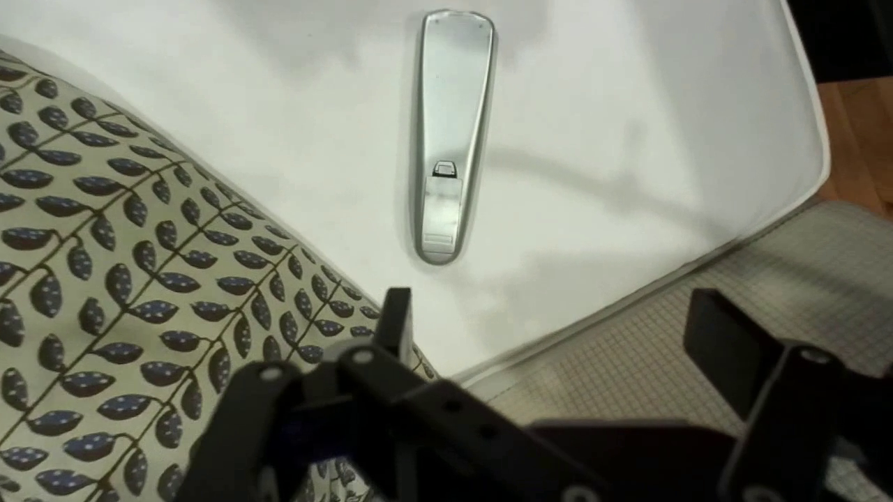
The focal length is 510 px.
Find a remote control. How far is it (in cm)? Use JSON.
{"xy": [453, 98], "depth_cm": 33.8}
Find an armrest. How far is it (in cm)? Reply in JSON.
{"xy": [621, 362], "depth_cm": 37.6}
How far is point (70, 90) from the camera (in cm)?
30.8
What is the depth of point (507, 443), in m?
0.082
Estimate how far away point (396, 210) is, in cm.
36.5
